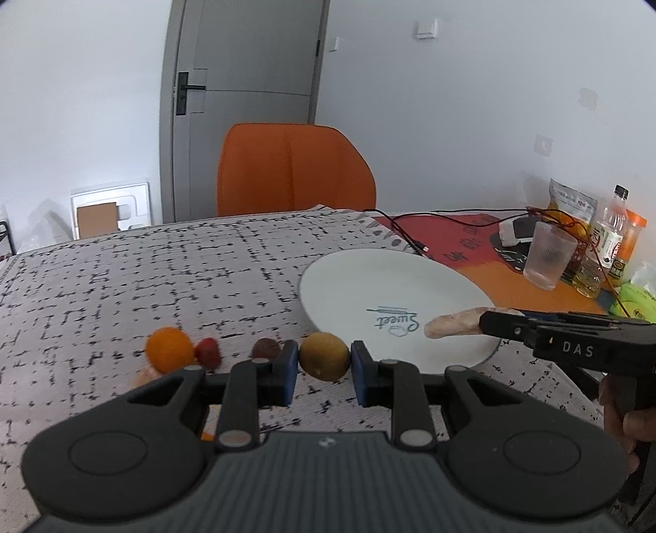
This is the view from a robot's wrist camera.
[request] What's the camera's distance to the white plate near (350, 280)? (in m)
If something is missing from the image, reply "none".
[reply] 0.350 m
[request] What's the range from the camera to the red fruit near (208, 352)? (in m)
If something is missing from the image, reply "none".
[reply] 0.225 m
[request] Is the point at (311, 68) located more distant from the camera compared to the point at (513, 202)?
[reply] Yes
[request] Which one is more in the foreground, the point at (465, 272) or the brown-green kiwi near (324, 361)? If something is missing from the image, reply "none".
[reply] The brown-green kiwi near (324, 361)
